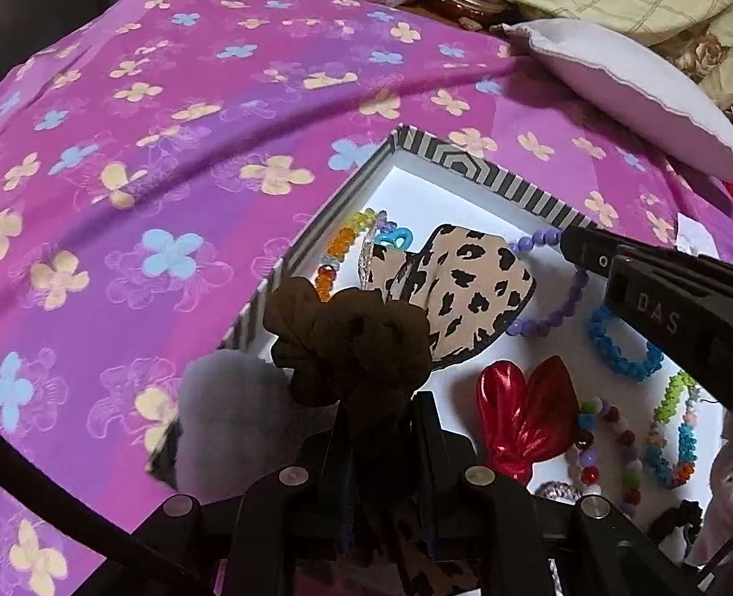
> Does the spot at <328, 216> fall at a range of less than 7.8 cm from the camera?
No
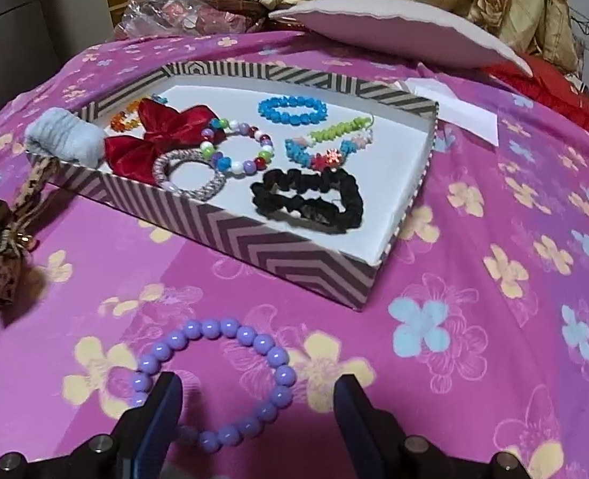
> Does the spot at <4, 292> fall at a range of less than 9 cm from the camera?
No
